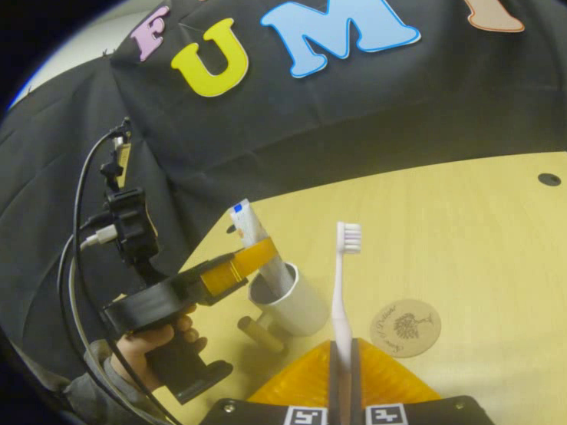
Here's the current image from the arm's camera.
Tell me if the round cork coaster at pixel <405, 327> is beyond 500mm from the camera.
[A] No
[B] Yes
[A] No
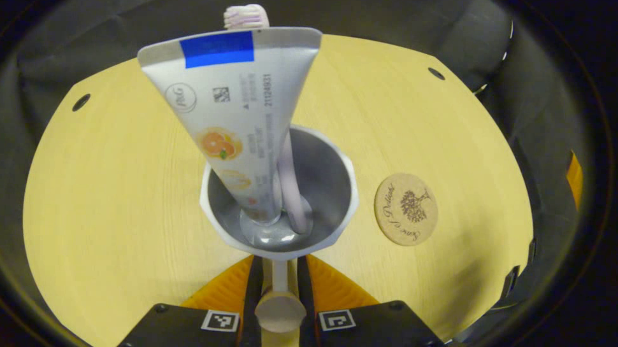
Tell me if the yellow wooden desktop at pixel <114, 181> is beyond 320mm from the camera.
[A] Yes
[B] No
[B] No
